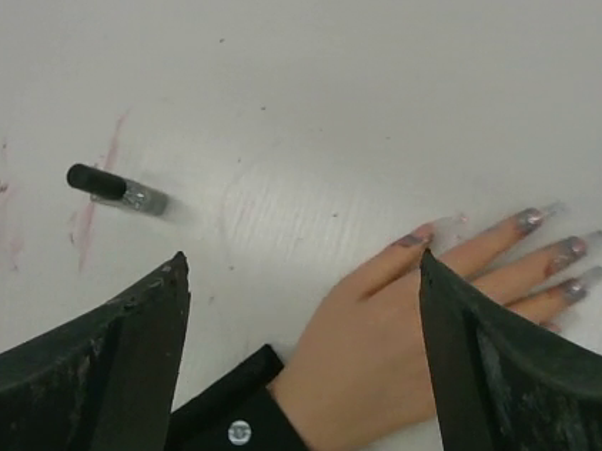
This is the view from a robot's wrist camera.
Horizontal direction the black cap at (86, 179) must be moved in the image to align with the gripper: right.
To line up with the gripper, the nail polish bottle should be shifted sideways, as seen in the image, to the right.
